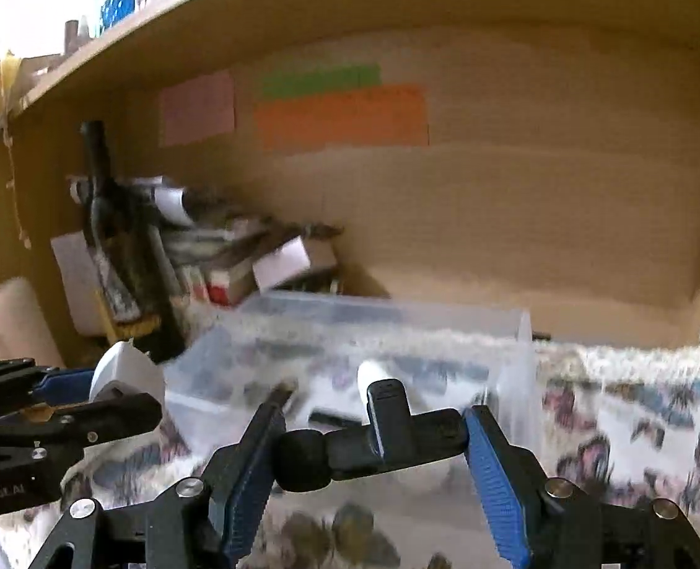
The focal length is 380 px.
Give an estimate of the distance between the small black T-shaped massage gun located at (376, 445) and pixel (241, 26). -> 33.2 centimetres
Give an estimate of the distance between pixel (625, 155) and pixel (614, 199). -> 4.9 centimetres
Give an estimate of the distance between pixel (411, 48) and pixel (318, 529). -> 42.4 centimetres
Give an estimate of the distance between pixel (515, 391) and pixel (531, 386). -> 8.8 centimetres
Determine whether pixel (241, 26) is positioned farther from the camera than pixel (318, 529). -> Yes
Guess how far pixel (411, 48) is from the lens. -> 33.4 centimetres
